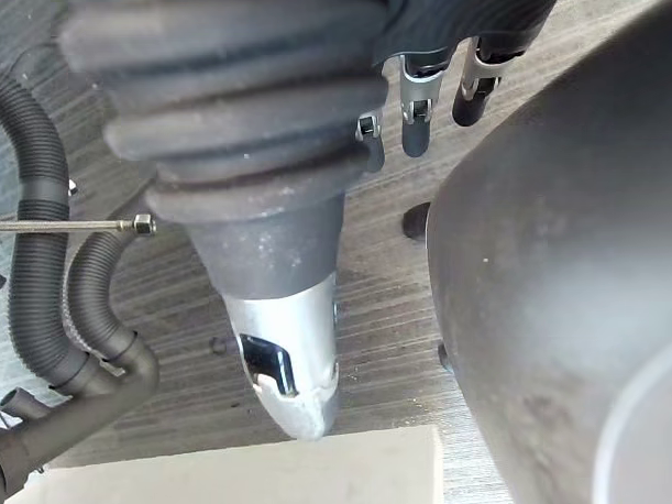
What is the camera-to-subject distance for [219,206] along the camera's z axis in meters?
0.04

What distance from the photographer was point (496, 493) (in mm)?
614

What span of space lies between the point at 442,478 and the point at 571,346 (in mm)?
735

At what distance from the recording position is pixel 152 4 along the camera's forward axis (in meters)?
0.03

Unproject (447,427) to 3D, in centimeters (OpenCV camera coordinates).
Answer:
(20.6, 32.7, 61.9)

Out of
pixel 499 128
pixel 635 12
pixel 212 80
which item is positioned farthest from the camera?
pixel 635 12

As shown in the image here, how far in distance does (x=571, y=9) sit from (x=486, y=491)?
0.85 m

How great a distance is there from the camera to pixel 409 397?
0.62 m

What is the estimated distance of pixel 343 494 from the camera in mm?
547

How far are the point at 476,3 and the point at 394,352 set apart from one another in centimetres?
60.8

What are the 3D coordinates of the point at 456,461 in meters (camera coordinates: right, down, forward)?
(0.226, 0.393, 0.620)

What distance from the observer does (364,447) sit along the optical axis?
633 millimetres

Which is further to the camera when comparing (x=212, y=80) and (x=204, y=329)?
(x=204, y=329)

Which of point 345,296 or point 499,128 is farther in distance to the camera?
point 345,296

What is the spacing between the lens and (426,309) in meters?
0.61

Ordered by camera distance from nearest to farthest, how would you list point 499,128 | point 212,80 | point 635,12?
point 212,80 < point 499,128 < point 635,12

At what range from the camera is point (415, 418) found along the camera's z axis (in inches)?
24.56

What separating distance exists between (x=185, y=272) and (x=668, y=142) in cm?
74.2

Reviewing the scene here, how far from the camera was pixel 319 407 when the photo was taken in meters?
0.06

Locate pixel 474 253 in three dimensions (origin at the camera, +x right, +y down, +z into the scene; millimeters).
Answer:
(25, 0, 62)

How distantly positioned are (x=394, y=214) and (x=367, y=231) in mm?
57

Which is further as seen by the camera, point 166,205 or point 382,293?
point 382,293

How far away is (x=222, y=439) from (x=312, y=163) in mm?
806
